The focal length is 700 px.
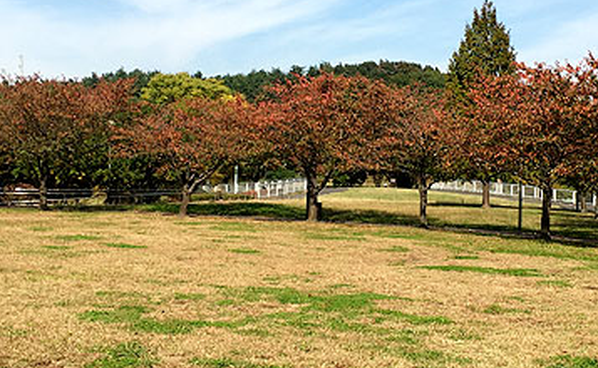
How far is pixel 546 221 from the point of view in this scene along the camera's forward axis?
2771cm

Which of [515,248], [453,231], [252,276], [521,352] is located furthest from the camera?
[453,231]

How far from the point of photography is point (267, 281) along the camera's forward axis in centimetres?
1473

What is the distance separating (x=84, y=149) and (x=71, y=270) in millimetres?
27288

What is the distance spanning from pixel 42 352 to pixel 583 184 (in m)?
25.9

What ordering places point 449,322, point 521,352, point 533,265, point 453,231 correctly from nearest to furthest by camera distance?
point 521,352 → point 449,322 → point 533,265 → point 453,231

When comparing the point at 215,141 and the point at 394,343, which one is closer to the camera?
the point at 394,343

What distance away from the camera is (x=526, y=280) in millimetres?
15728

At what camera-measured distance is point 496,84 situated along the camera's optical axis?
100ft

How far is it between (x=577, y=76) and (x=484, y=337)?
19.4 meters

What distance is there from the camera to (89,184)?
53736mm

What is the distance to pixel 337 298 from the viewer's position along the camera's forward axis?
42.1 ft

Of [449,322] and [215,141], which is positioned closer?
[449,322]

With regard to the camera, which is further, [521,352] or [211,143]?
[211,143]

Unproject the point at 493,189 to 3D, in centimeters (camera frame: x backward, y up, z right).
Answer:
(-7433, -63, 2102)

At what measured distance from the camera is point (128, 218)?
34655 millimetres

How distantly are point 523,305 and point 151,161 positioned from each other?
3733 centimetres

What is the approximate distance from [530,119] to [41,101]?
25259mm

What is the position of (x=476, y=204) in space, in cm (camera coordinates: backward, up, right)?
(-5573, -169, 1437)

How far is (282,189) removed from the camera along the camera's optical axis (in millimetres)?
66528

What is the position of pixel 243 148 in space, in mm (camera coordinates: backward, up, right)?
(-35789, 1844, -2739)

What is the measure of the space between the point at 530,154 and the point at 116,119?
2594cm

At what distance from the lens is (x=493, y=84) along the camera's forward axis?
30402 mm
